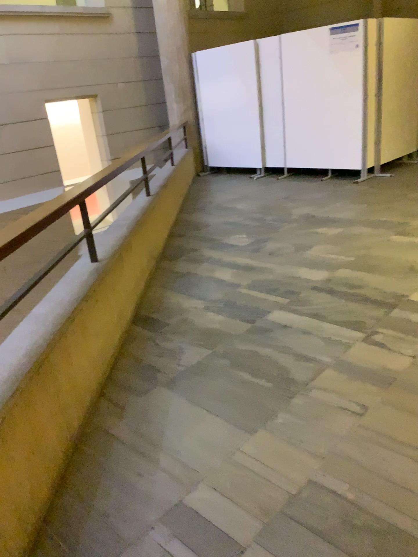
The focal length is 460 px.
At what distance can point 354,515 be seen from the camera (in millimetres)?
1537

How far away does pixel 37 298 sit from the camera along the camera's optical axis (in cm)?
218

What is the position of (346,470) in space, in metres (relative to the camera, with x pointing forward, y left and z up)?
(1.71, -0.51, -0.73)

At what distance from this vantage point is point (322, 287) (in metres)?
3.21

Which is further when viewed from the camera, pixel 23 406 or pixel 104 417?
pixel 104 417

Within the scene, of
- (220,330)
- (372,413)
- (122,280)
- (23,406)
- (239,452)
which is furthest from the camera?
(122,280)

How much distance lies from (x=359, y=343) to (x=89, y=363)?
1410 millimetres

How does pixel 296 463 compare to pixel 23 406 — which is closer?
pixel 23 406

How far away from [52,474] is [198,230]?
10.7 feet

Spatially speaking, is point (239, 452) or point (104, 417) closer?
point (239, 452)

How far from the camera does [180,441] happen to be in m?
1.94

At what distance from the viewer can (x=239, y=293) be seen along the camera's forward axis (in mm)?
3277

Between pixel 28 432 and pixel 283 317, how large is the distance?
1.68m

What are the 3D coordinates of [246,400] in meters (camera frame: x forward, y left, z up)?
(2.15, -0.18, -0.59)

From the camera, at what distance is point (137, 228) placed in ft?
12.1

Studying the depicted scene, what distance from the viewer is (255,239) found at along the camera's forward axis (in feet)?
14.3

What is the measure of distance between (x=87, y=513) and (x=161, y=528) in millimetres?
287

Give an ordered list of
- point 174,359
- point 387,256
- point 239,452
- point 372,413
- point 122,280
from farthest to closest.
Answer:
1. point 387,256
2. point 122,280
3. point 174,359
4. point 372,413
5. point 239,452

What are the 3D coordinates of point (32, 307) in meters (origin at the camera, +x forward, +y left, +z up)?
(2.15, 0.81, -0.16)

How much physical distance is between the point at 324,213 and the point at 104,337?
10.4ft

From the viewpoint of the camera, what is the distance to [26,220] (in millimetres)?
1932

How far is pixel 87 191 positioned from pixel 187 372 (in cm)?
114

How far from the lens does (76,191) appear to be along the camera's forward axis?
242cm
